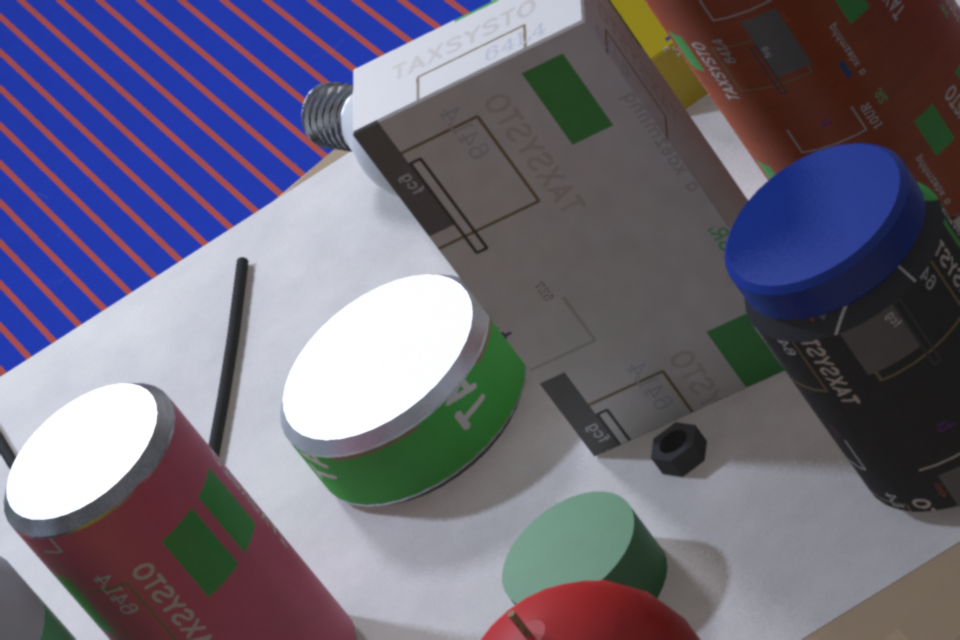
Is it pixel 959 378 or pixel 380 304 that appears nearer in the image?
pixel 959 378

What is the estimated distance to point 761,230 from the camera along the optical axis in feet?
4.45

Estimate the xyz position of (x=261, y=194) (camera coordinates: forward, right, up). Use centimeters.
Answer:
(319.4, -15.7, 9.0)

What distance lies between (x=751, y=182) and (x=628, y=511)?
7.06 inches

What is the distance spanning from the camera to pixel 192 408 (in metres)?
1.66

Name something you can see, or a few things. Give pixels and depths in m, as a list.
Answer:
- can [401, 391]: 1.527 m
- cylinder [584, 548]: 1.433 m

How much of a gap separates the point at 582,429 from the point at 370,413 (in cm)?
7.9

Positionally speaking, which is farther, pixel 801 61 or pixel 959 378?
pixel 801 61

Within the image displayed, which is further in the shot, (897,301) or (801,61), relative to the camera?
(801,61)

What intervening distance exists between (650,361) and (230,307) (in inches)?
10.36

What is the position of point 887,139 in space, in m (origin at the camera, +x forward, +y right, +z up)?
(1.460, 0.134, 0.059)

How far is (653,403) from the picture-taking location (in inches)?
58.58

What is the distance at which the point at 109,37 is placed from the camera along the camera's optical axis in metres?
3.48

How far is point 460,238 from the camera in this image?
1.44m

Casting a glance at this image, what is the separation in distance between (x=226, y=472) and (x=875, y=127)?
0.791ft

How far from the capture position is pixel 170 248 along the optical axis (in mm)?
3208

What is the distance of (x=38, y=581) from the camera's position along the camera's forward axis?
1629mm

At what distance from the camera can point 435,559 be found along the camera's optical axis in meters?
1.51
